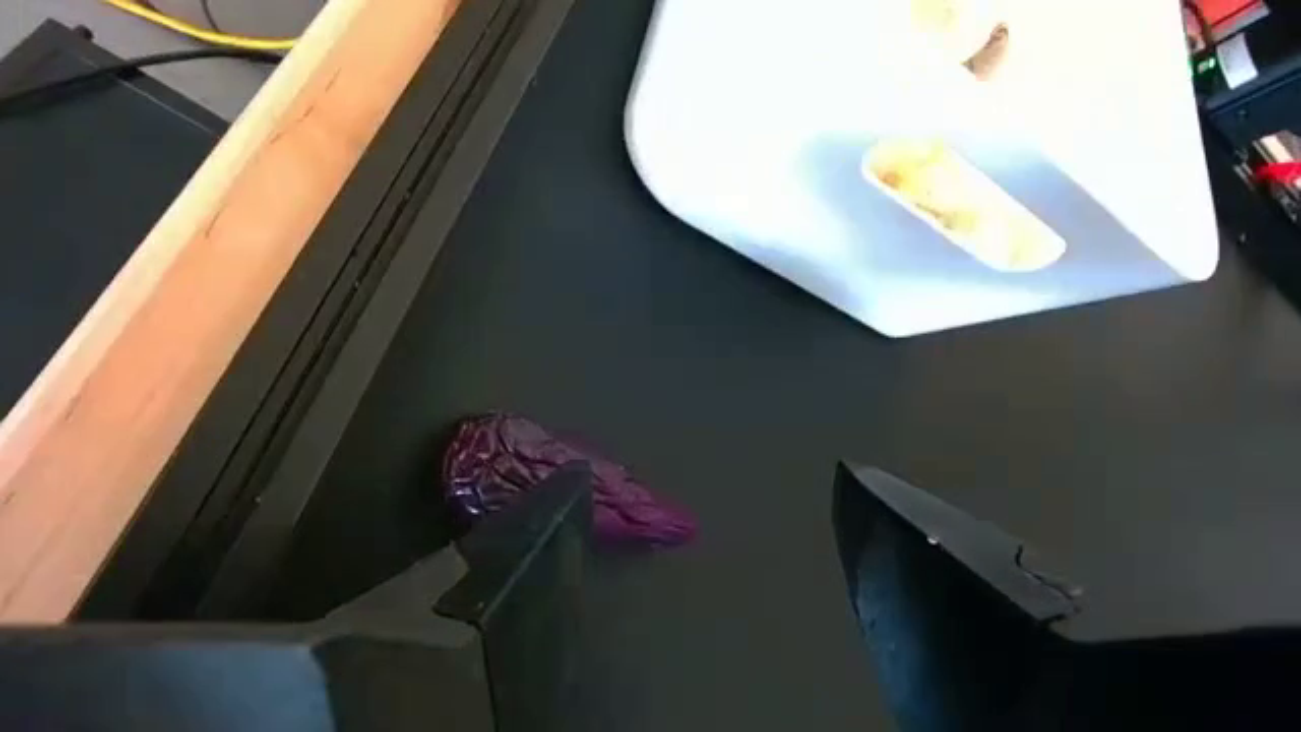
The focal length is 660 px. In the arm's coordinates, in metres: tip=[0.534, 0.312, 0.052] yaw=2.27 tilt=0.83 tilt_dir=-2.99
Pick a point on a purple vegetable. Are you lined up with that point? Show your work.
Purple vegetable: pixel (515, 456)
Where the gripper would land if it went straight down: (615, 513)
Offset right in the picture ~ -0.024 m
Offset up in the picture ~ 0.010 m
Picture right, in the arm's axes = (cos(yaw), sin(yaw)) = (cos(2.27), sin(2.27)) = (-0.644, 0.765)
Picture up, in the arm's axes = (-sin(yaw), cos(yaw)) = (-0.765, -0.644)
Move = offset right * picture right + offset up * picture up = -0.024 * (-0.644, 0.765) + 0.010 * (-0.765, -0.644) = (0.008, -0.025) m
Goal = tip + move = (0.534, 0.312) + (0.008, -0.025) = (0.542, 0.287) m
Distance to move = sqrt(0.008**2 + (-0.025)**2) = 0.026 m
Lined up (within 0.02 m)? 0.026 >= 0.02, so no
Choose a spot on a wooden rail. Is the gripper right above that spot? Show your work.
Wooden rail: pixel (204, 265)
Where the gripper would land if it went straight down: (615, 513)
Offset right in the picture ~ -0.080 m
Offset up in the picture ~ 0.035 m
Picture right, in the arm's axes = (cos(yaw), sin(yaw)) = (cos(2.27), sin(2.27)) = (-0.644, 0.765)
Picture up, in the arm's axes = (-sin(yaw), cos(yaw)) = (-0.765, -0.644)
Move = offset right * picture right + offset up * picture up = -0.080 * (-0.644, 0.765) + 0.035 * (-0.765, -0.644) = (0.025, -0.084) m
Goal = tip + move = (0.534, 0.312) + (0.025, -0.084) = (0.559, 0.228) m
Distance to move = sqrt(0.025**2 + (-0.084)**2) = 0.088 m
Lined up (within 0.02 m)? 0.088 >= 0.02, so no
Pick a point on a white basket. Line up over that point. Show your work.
White basket: pixel (814, 204)
Where the gripper would land if it went straight down: (615, 513)
Offset right in the picture ~ 0.043 m
Offset up in the picture ~ 0.078 m
Picture right, in the arm's axes = (cos(yaw), sin(yaw)) = (cos(2.27), sin(2.27)) = (-0.644, 0.765)
Picture up, in the arm's axes = (-sin(yaw), cos(yaw)) = (-0.765, -0.644)
Move = offset right * picture right + offset up * picture up = 0.043 * (-0.644, 0.765) + 0.078 * (-0.765, -0.644) = (-0.087, -0.017) m
Goal = tip + move = (0.534, 0.312) + (-0.087, -0.017) = (0.447, 0.295) m
Distance to move = sqrt((-0.087)**2 + (-0.017)**2) = 0.089 m
Lined up before moving (within 0.02 m)? 0.089 >= 0.02, so no
